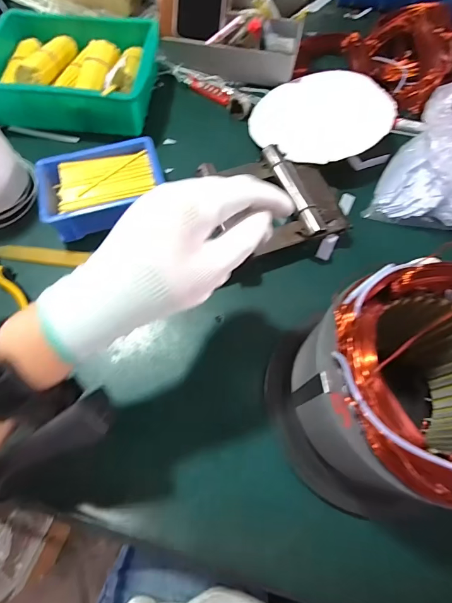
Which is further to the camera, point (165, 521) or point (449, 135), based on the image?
point (449, 135)

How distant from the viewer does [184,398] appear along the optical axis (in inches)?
15.27

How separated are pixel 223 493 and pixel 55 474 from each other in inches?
6.32

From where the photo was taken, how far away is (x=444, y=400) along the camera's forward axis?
0.323 meters

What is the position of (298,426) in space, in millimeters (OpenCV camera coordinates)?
(71, 122, 366)

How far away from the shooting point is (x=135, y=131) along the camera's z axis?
495mm

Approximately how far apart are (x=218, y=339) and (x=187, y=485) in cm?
14.6

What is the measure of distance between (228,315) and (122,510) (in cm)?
21.6

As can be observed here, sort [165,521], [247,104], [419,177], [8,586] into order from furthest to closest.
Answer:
1. [8,586]
2. [247,104]
3. [419,177]
4. [165,521]

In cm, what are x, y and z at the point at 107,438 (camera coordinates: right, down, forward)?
(-12.0, 13.7, 36.9)

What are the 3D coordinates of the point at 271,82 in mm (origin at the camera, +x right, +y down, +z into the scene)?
(74, -359, 548)

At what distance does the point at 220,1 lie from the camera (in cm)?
49.3

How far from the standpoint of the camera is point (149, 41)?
0.474 metres

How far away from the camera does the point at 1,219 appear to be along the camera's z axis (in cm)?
44.7

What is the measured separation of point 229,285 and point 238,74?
1.237ft

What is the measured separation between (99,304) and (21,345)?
0.057 meters

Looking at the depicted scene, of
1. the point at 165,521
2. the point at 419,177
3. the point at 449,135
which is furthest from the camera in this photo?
the point at 419,177

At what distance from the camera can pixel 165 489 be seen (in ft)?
1.170

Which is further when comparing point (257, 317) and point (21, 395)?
point (257, 317)

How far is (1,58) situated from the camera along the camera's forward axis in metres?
0.482

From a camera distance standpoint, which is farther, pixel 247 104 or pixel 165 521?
pixel 247 104

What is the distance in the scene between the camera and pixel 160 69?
55.2cm

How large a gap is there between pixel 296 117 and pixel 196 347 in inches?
14.34
